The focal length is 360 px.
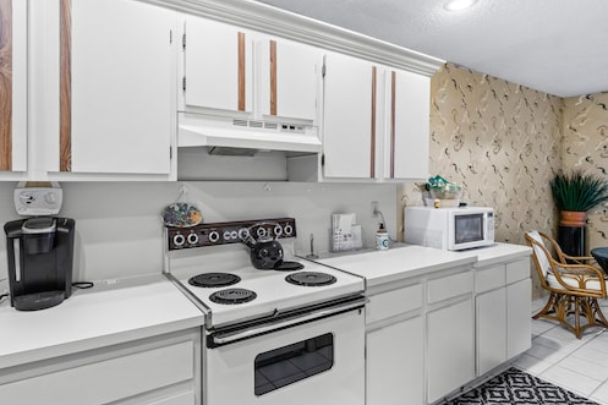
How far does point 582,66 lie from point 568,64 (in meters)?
0.20

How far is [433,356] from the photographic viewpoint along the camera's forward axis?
7.36 ft

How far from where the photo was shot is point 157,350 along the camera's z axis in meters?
1.25

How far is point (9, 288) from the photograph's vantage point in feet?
4.63

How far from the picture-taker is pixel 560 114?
4.84 m

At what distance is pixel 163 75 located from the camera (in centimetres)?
152

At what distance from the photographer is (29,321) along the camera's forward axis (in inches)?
47.6

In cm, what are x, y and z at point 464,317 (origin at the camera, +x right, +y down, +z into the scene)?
(102, 73, 242)

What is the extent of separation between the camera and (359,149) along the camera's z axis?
7.38 ft

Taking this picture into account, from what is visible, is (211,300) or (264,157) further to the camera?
(264,157)

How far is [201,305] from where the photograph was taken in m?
1.42

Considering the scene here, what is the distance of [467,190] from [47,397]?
139 inches

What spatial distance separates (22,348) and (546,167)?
533 cm

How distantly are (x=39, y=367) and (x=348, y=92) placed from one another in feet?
6.42

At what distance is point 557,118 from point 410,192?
3067mm

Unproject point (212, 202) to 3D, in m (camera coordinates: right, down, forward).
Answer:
(-0.53, 0.00, 1.99)

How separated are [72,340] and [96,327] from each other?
0.10 meters

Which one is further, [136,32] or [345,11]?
[345,11]

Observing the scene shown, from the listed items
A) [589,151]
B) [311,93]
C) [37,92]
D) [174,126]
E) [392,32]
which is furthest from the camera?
[589,151]

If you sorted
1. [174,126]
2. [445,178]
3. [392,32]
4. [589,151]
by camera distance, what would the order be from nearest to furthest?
1. [174,126]
2. [392,32]
3. [445,178]
4. [589,151]

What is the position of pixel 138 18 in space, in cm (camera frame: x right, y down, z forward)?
(-71, -79, 144)

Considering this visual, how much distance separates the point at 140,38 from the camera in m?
1.45

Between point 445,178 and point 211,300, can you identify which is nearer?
point 211,300
